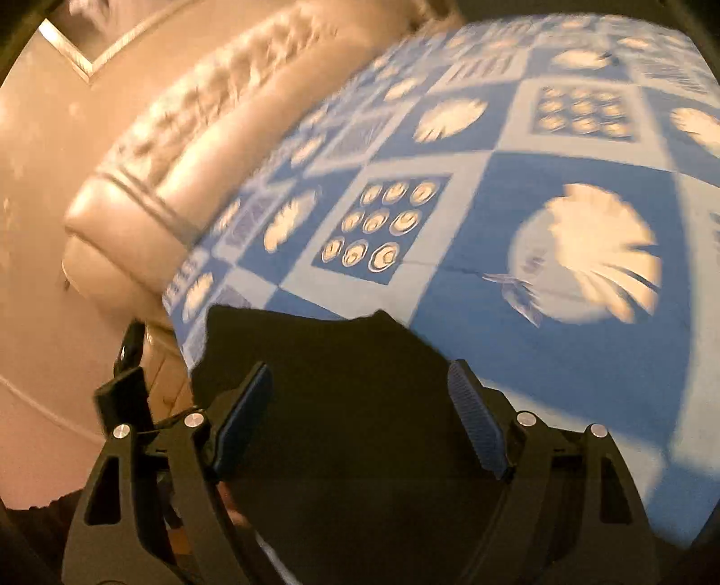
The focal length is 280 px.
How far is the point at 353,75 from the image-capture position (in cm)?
100.0

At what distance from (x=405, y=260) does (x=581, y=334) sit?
0.17m

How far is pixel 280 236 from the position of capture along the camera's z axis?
1.561 ft

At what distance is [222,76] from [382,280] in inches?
45.22

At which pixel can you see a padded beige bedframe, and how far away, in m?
[134, 215], 0.687 m

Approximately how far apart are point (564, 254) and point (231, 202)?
0.97 m

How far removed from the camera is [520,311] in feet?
0.56

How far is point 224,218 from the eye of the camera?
0.81 metres

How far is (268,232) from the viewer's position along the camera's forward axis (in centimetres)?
52.3

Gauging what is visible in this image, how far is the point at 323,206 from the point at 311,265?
0.13 metres

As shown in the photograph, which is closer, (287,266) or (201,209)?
(287,266)

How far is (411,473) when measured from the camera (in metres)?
0.15

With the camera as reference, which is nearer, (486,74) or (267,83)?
(486,74)

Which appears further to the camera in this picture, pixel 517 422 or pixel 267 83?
pixel 267 83

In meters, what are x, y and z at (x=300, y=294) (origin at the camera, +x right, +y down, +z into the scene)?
(-0.075, 0.005, 0.339)

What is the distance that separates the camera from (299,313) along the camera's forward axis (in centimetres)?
32.0

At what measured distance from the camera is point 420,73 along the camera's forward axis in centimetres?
59.0

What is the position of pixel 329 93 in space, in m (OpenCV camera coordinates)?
(-0.136, -0.849, 0.971)
